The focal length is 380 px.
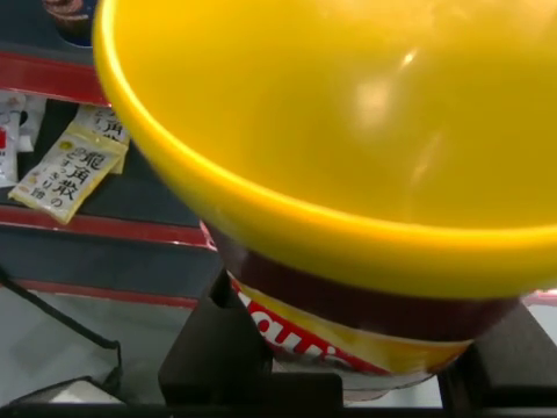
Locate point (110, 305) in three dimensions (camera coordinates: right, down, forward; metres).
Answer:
(-0.487, 0.285, 1.167)

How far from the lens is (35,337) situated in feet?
3.745

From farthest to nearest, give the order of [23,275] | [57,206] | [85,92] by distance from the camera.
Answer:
1. [23,275]
2. [57,206]
3. [85,92]

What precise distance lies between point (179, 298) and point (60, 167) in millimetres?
481

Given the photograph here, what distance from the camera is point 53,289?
1128 mm

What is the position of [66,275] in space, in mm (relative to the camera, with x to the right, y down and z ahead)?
(-582, 185, 1115)

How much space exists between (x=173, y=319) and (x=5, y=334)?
0.453 metres

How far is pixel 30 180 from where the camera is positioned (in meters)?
0.773

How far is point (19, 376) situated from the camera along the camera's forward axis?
1.103m

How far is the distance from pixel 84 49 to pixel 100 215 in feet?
1.427

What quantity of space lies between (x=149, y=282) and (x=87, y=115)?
0.487 meters

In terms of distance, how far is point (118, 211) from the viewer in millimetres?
783

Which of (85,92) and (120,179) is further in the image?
(120,179)

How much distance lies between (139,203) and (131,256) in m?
0.404

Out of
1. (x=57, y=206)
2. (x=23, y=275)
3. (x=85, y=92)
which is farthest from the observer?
(x=23, y=275)

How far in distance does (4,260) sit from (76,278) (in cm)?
20.0

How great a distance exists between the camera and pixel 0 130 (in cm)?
79.0

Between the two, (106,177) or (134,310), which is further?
(134,310)

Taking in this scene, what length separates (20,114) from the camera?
808 mm

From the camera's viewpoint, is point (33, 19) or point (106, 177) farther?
point (106, 177)

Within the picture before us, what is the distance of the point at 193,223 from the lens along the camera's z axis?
2.533ft

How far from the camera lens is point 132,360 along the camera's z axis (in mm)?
1115

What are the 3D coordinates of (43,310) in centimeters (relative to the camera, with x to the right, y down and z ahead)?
(-66.6, 29.1, 115.6)
